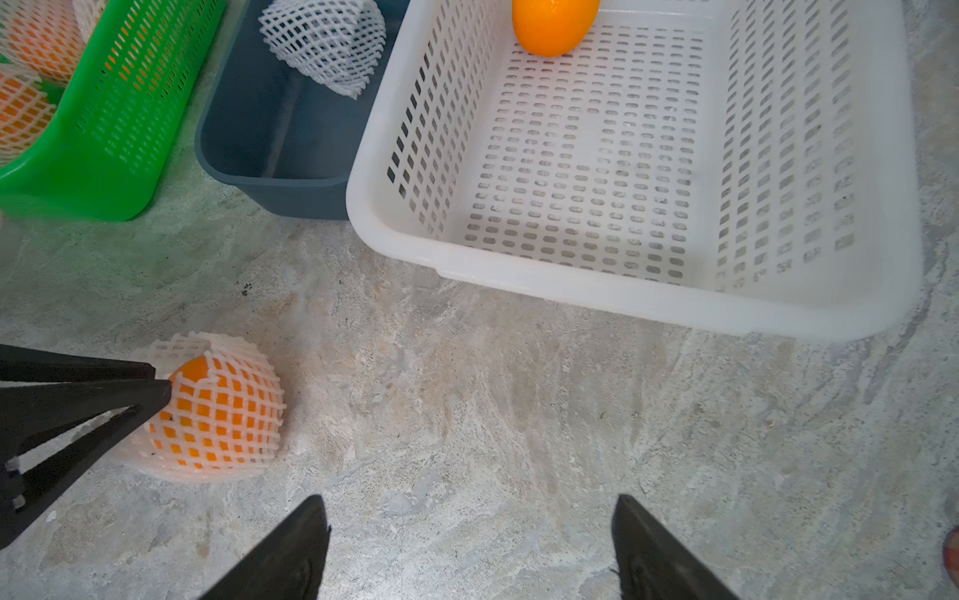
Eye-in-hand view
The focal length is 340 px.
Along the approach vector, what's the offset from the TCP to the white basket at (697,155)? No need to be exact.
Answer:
Roughly 24 cm.
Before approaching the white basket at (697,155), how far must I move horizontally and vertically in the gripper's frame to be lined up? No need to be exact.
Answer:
Right 19 cm, up 7 cm.
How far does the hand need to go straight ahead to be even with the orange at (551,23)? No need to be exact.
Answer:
Roughly 30 cm.
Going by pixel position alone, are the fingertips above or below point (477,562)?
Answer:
Above.
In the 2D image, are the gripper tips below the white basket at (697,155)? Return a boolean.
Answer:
True.
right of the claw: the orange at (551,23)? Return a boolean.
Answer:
True
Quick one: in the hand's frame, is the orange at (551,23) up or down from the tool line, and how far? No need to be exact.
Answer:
Up 17 cm.
